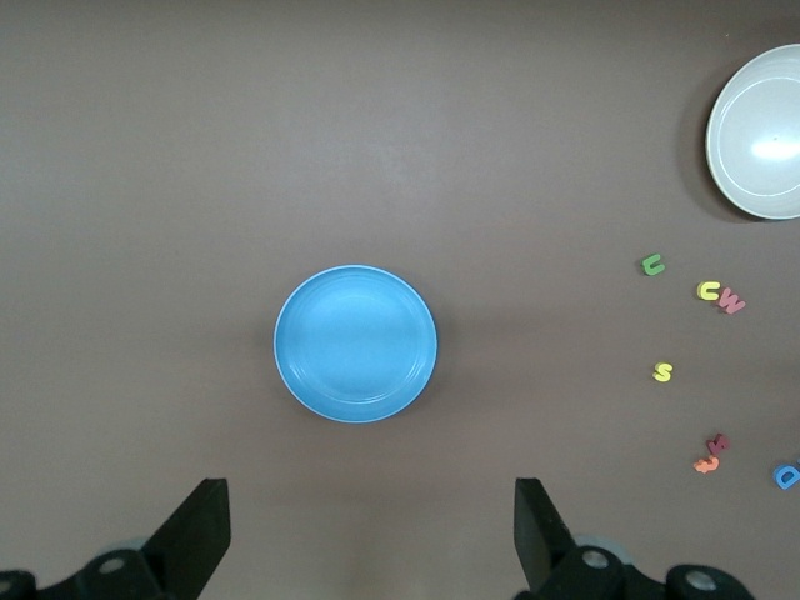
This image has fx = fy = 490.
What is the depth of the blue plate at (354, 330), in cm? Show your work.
Actual span: about 19.9 cm
Opposite edges: (274, 343), (436, 343)
Span in pixels = 436 - 274 = 162 px
Depth = focal length * actual span / span in pixels = 490 * 19.9 / 162 = 60.2 cm
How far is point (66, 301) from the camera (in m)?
0.594
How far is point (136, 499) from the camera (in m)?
0.643
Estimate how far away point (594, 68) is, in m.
0.566
